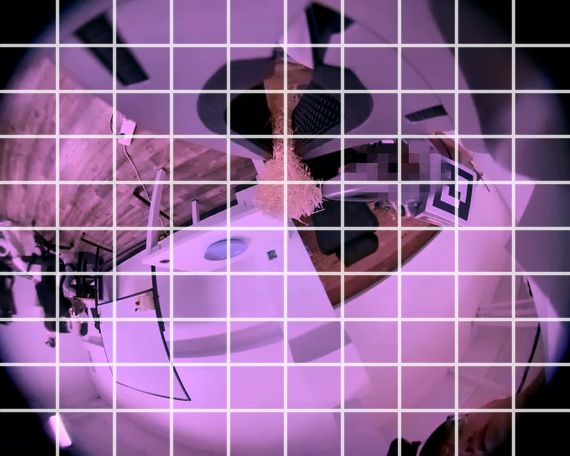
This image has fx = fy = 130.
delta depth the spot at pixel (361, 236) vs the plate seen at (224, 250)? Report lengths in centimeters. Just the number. 16.0
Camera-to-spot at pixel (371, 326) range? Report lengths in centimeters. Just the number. 84.9
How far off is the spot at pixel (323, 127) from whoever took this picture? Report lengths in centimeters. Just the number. 6.3
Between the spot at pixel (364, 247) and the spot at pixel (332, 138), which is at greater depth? spot at pixel (364, 247)
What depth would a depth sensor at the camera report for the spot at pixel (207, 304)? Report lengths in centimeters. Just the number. 107.4
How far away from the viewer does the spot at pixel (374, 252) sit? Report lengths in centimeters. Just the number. 117.4
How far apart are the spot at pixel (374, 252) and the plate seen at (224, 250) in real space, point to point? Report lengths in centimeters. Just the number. 132.5
